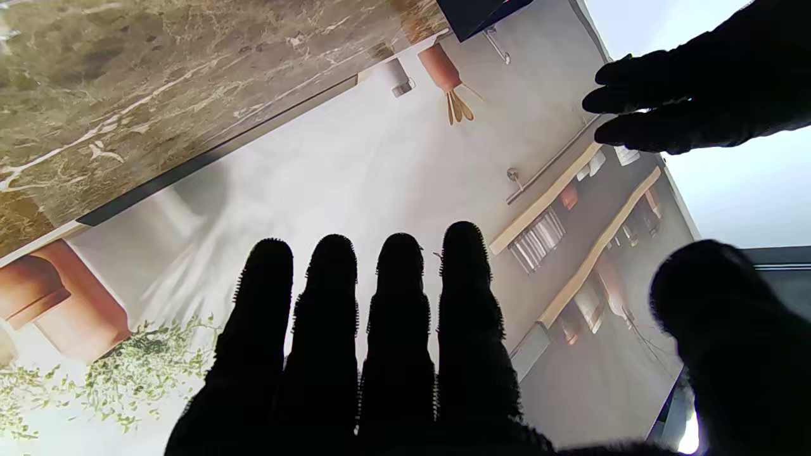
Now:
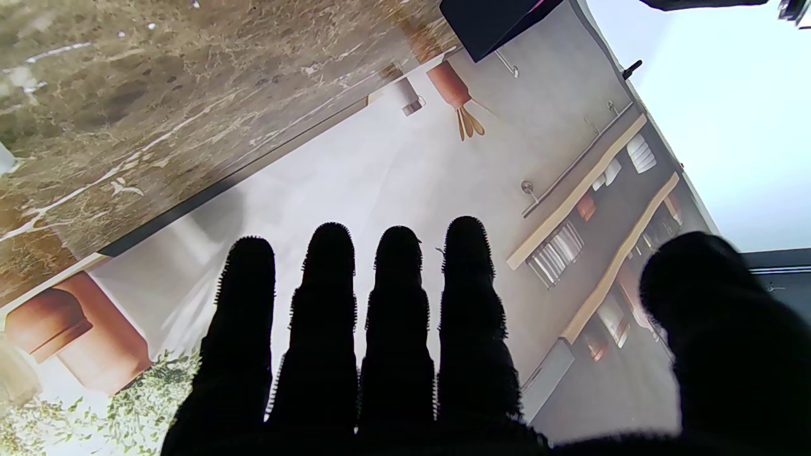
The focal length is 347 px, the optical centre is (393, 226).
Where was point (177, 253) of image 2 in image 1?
[158, 224]
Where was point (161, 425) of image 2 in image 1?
[140, 394]
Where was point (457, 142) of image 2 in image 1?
[445, 126]
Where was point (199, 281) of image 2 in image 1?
[181, 254]
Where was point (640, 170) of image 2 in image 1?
[623, 162]
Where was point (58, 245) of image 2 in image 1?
[35, 209]
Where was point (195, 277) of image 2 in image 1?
[177, 249]
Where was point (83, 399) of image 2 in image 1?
[61, 367]
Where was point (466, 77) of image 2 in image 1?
[457, 61]
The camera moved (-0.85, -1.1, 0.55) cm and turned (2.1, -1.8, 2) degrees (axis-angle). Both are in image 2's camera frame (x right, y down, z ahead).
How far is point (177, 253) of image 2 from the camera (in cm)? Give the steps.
Same point in image 1: (158, 224)
Lens distortion: small
With the camera's turn undone = (158, 224) rotated by (-2.1, 1.8, -2) degrees = (174, 244)
Disparity in y = 244 - 253 = -9 px, too small to triangulate
Estimated depth ~ 50.4 cm
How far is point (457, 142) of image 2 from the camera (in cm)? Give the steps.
Same point in image 1: (445, 126)
Lens distortion: small
With the camera's turn undone = (445, 126) rotated by (-2.1, 1.8, -2) degrees = (452, 137)
Disparity in x = 452 - 457 = -5 px, too small to triangulate
Estimated depth ~ 73.6 cm
